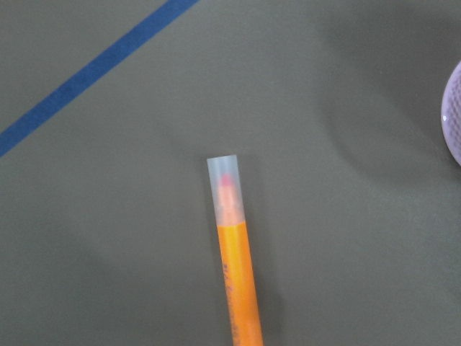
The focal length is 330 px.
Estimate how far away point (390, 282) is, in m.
0.186
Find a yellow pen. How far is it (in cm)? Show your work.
Position in the image: (223, 167)
Endpoints: (221, 254), (249, 249)
Apparent size = √((249 - 221)² + (254 - 249)²) = 28 px
Physical size ≈ 1.5 cm
Depth = focal length · physical size / apparent size = 330 · 1.5 / 28 = 17.7 cm
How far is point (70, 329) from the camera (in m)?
0.188
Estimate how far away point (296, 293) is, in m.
0.187
